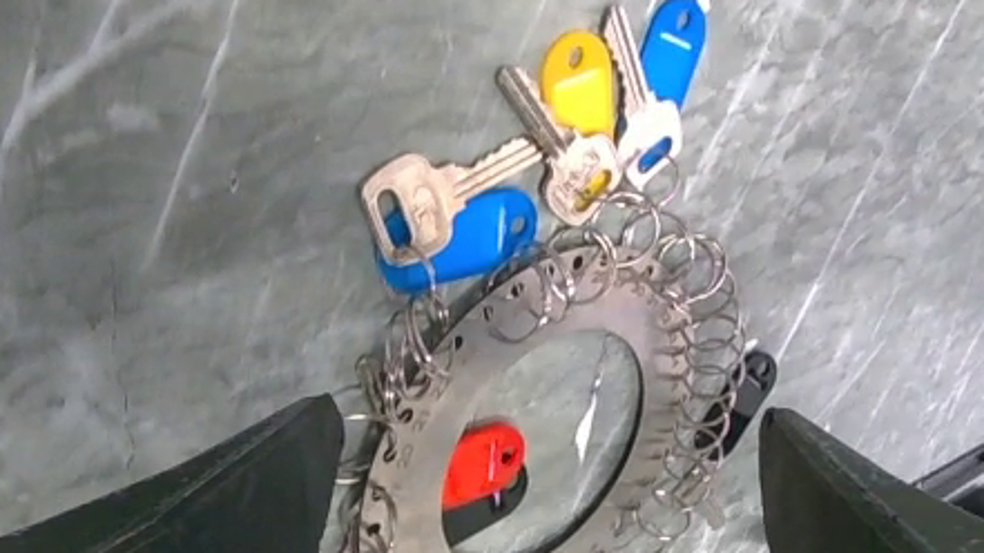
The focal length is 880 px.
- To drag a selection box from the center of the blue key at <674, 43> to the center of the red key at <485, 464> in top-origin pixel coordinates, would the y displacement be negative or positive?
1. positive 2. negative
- 1
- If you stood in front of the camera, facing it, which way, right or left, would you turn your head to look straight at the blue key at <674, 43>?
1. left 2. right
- 1
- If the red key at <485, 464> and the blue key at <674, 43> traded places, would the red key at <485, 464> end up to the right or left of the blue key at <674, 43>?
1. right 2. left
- 1
